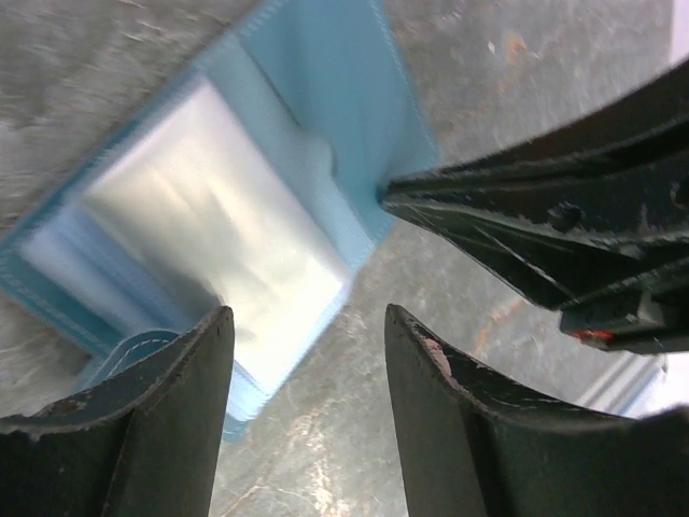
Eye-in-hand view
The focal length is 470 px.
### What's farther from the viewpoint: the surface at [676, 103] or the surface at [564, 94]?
The more distant is the surface at [564, 94].

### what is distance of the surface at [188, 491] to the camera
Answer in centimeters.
That's 9.2 cm.

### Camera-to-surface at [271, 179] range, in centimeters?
Close to 15.7 cm.

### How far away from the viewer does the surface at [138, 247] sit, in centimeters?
12.8 cm or so.

